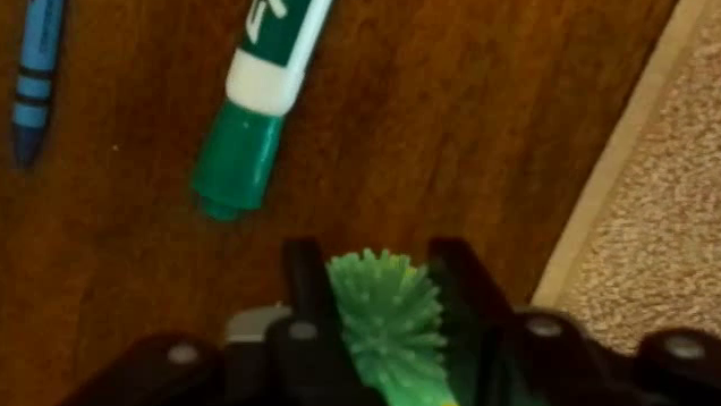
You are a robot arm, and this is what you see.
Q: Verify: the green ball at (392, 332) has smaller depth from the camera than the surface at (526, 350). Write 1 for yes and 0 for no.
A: 0
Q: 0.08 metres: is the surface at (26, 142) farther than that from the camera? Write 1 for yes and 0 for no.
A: 1
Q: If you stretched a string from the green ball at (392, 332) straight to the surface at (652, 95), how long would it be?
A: 0.104 metres
